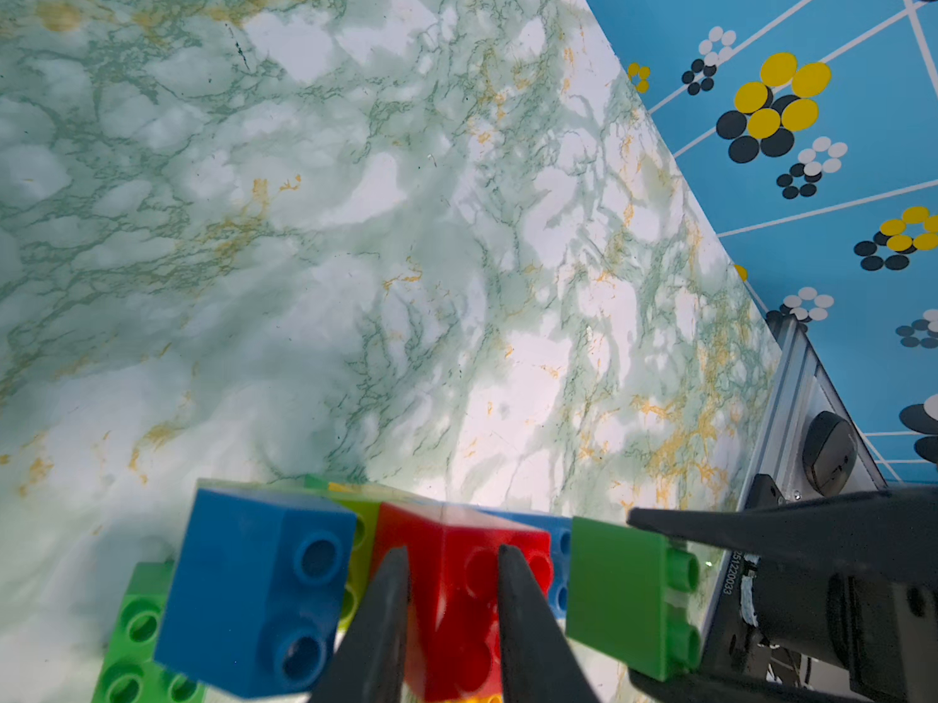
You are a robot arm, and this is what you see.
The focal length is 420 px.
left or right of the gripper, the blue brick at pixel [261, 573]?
left
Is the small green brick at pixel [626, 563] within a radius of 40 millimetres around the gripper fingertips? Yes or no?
no
